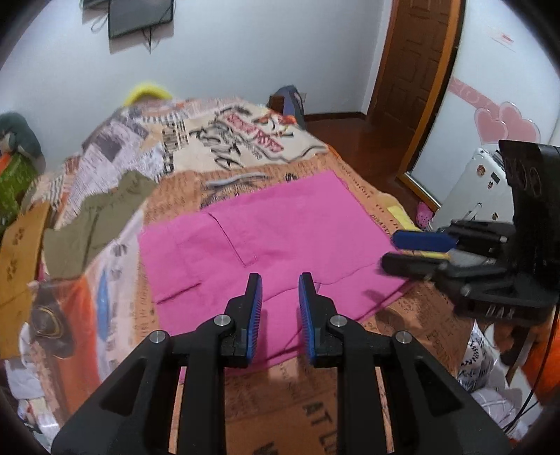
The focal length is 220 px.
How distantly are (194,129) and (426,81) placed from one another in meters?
1.93

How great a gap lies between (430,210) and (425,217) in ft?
0.38

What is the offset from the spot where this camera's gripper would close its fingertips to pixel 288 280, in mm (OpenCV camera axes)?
(7, 18, 69)

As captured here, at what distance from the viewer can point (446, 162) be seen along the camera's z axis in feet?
3.20

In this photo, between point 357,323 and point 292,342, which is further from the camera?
point 292,342

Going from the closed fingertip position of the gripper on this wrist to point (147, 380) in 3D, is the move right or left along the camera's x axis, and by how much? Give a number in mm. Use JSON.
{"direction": "left", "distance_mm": 40}

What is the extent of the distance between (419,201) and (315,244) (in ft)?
4.36

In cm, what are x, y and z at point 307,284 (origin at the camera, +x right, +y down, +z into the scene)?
(1.4, 3.2, 11.2)

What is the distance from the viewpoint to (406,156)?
1208mm

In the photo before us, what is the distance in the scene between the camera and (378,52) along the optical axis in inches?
57.71

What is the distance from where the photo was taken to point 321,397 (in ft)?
0.40

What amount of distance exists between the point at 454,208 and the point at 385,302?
93.2cm

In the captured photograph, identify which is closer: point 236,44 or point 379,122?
point 236,44

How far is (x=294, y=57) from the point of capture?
130.0cm

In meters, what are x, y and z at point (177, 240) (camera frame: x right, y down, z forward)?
(-0.115, 0.017, 0.218)

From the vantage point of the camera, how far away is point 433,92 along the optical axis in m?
0.81

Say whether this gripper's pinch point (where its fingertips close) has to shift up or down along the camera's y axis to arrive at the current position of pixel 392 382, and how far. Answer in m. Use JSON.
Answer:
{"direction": "down", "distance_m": 0.020}

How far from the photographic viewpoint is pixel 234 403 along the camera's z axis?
0.12 m

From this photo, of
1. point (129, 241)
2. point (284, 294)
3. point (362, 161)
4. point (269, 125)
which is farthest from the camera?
point (362, 161)

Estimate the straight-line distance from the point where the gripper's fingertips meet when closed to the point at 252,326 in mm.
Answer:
53

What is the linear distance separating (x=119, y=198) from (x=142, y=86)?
1121 millimetres

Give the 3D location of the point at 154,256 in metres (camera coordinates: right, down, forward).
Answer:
(-0.137, 0.033, 0.201)

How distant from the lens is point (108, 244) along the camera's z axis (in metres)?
0.31

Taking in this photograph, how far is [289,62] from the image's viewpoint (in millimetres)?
1322

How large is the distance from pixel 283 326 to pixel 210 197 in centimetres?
23.3

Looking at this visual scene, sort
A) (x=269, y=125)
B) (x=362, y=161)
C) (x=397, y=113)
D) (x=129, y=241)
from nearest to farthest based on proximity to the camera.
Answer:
(x=129, y=241) → (x=269, y=125) → (x=362, y=161) → (x=397, y=113)
